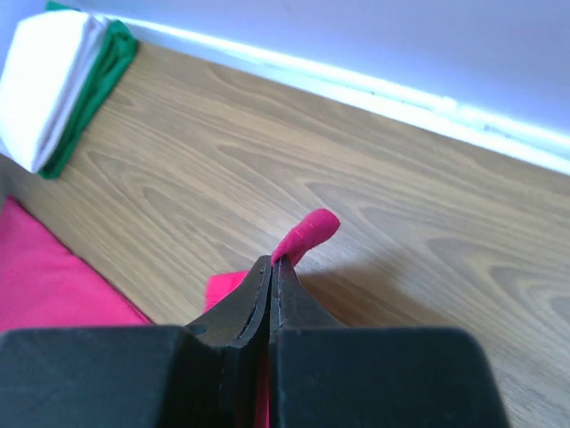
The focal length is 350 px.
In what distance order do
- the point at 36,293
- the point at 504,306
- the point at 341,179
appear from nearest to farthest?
the point at 504,306
the point at 341,179
the point at 36,293

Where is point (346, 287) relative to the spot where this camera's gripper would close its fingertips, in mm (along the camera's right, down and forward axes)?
(42, 25, 71)

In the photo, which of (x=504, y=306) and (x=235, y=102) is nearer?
(x=504, y=306)

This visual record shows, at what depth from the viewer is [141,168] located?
1.138 ft

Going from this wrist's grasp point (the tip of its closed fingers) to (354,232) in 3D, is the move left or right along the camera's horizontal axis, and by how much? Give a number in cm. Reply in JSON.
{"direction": "right", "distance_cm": 4.9}

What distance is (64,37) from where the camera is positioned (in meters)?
0.394

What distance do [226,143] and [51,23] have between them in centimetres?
31.1

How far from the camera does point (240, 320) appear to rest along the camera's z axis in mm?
81

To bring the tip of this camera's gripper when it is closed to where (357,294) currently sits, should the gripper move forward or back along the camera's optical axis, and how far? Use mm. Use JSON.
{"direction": "forward", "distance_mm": 66}

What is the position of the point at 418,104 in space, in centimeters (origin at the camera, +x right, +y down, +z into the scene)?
(8.7, -7.4, 23.1)

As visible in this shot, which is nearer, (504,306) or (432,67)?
(504,306)

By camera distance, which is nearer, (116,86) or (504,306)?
(504,306)

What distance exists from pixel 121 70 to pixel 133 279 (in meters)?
0.250

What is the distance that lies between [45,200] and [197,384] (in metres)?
0.472

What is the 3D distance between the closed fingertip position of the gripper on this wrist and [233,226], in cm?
13.0

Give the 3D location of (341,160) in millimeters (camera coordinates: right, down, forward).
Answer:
(38, -39, 245)

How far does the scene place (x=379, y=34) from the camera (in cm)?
20.8

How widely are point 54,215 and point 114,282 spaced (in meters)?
0.147

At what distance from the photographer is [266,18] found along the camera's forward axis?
0.261 metres

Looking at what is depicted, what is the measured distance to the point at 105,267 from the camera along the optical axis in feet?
1.093

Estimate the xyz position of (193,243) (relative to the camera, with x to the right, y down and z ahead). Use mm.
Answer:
(-76, 22, 288)

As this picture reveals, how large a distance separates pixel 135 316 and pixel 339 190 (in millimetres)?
199

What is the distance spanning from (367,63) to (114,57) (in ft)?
1.012

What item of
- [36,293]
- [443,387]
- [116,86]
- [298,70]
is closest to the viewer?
[443,387]

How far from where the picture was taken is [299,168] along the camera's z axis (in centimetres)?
25.9

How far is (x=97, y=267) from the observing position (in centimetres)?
33.9

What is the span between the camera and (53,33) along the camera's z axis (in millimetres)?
409
